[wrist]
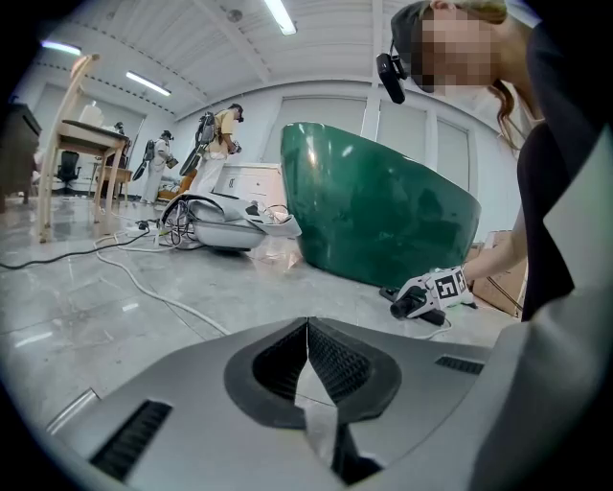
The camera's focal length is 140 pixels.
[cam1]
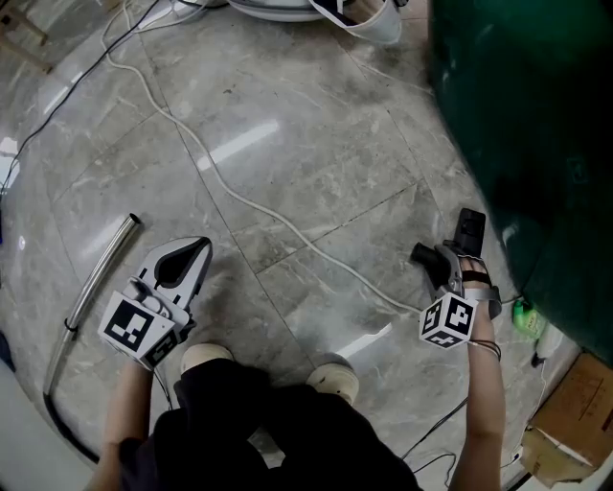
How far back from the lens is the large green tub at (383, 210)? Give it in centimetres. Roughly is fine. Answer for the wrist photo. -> roughly 52cm
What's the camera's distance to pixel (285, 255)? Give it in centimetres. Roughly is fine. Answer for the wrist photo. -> roughly 80cm
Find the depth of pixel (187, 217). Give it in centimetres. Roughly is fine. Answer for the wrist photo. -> roughly 44cm
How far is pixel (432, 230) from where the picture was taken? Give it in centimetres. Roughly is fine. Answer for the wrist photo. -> roughly 50cm
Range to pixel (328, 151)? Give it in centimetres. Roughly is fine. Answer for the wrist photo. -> roughly 50cm
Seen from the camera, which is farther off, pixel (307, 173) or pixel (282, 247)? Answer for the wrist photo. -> pixel (282, 247)
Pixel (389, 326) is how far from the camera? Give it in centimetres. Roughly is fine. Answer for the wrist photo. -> roughly 32cm
